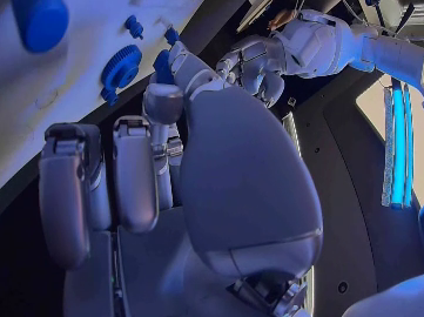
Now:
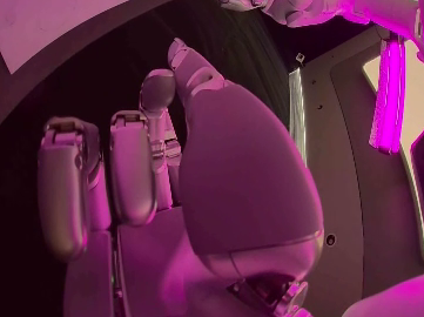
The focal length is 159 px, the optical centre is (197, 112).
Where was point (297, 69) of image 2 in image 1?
[290, 113]
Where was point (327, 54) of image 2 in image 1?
[318, 94]
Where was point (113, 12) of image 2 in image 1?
[92, 115]
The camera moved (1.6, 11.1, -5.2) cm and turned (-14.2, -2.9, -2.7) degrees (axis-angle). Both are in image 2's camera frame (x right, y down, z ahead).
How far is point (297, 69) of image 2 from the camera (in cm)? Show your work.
Same point in image 1: (290, 113)
Lens distortion: too large to triangulate
Depth ≈ 260.8 cm
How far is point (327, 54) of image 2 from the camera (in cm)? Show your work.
Same point in image 1: (318, 94)
Lens distortion: too large to triangulate
Depth ≈ 228.0 cm
